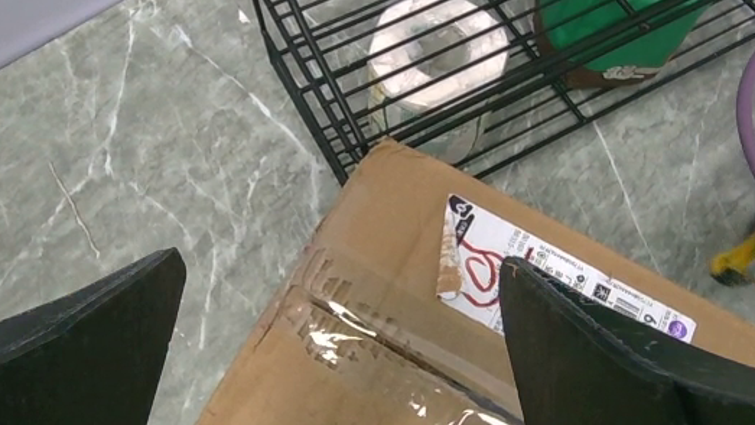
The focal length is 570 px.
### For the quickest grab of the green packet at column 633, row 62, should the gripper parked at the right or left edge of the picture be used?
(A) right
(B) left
(A)

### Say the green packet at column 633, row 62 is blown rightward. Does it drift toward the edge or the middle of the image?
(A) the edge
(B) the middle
(A)

